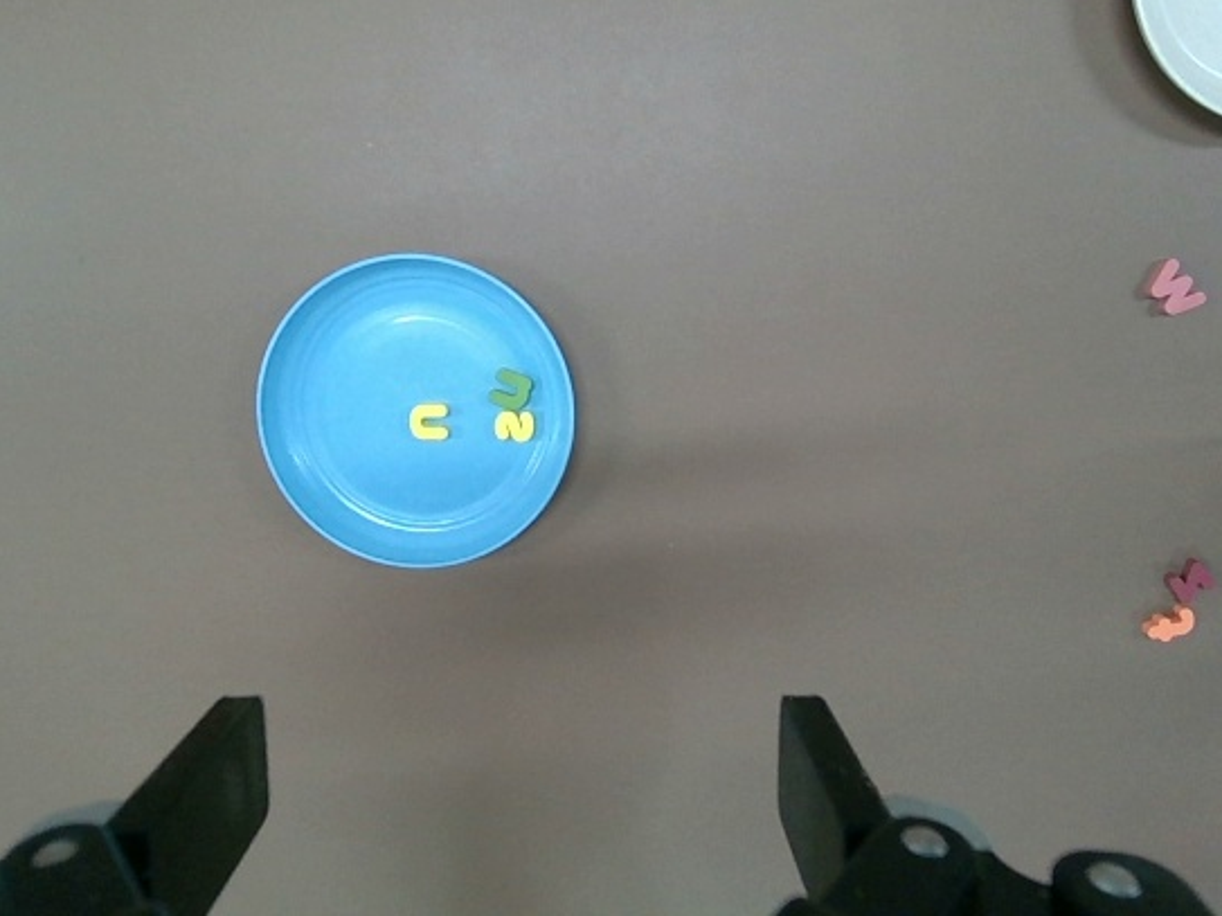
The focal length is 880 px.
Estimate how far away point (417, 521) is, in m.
0.565
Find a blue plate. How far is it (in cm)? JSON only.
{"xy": [417, 388], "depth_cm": 55.8}
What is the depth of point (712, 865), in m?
0.609
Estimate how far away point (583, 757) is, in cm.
59.9
